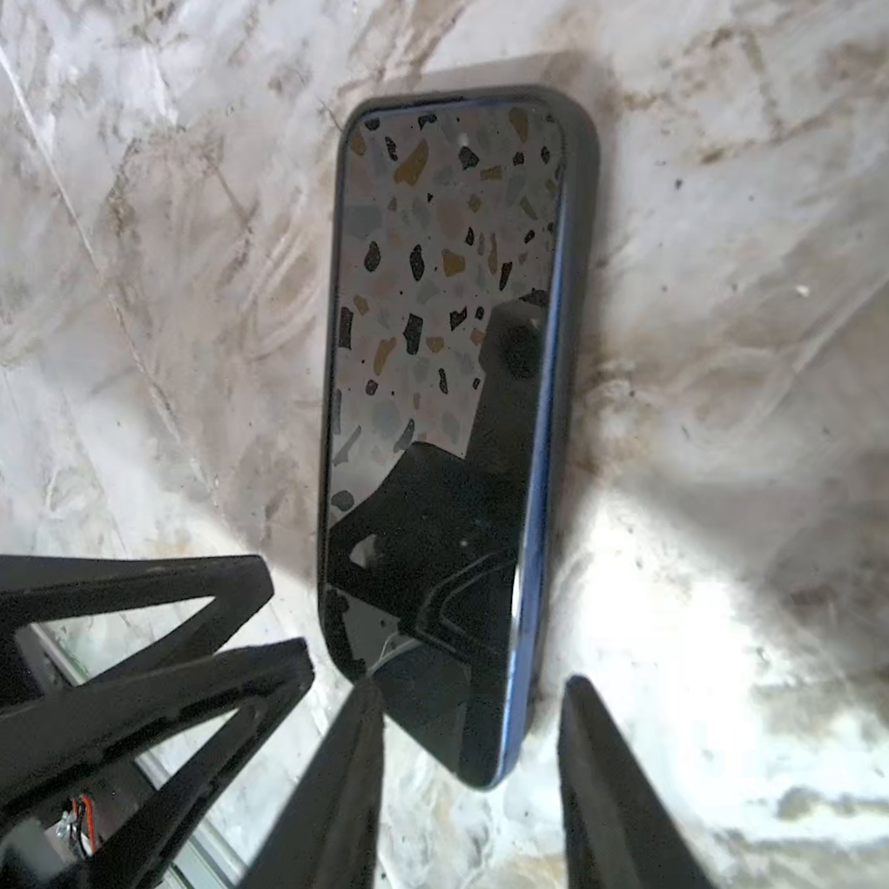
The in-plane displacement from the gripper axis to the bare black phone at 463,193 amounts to 1 mm left and 63 mm up.
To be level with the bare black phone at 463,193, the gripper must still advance 71 mm.
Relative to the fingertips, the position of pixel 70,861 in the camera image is lower.
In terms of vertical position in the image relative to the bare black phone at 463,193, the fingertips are further down.
